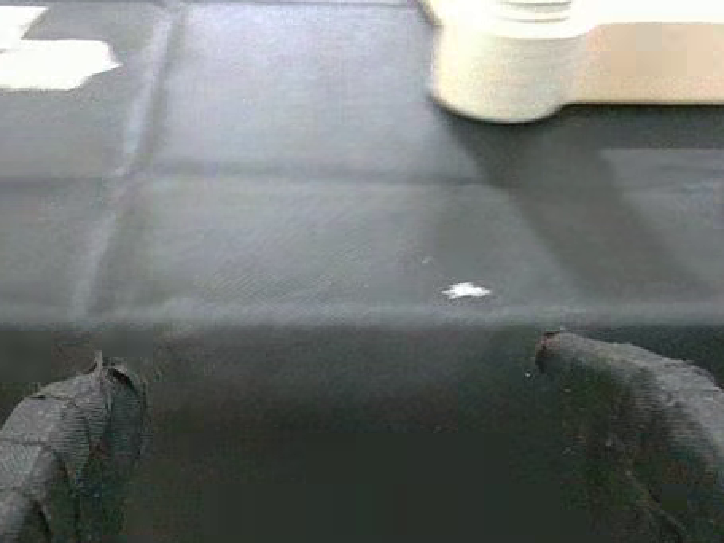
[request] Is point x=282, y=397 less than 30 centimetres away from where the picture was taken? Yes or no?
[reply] Yes.
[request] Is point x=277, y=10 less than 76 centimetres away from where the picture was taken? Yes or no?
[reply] Yes.
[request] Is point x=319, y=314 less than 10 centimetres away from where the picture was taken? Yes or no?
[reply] No.
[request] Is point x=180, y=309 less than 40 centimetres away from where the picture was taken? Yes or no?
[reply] Yes.
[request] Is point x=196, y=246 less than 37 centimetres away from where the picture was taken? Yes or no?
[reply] Yes.
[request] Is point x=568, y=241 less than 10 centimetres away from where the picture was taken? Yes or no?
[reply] No.
